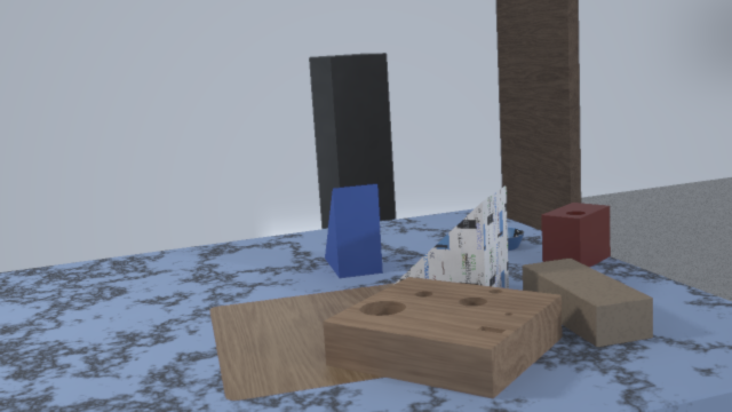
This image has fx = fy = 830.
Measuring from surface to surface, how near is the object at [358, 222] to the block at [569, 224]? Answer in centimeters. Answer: 19.1 centimetres
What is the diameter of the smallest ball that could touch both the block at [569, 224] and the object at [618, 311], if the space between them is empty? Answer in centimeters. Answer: 8.0 centimetres
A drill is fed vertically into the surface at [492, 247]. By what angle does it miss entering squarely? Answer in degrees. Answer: 90°
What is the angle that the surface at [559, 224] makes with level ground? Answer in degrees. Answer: 90°
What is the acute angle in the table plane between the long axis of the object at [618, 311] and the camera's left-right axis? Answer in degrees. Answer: 75°
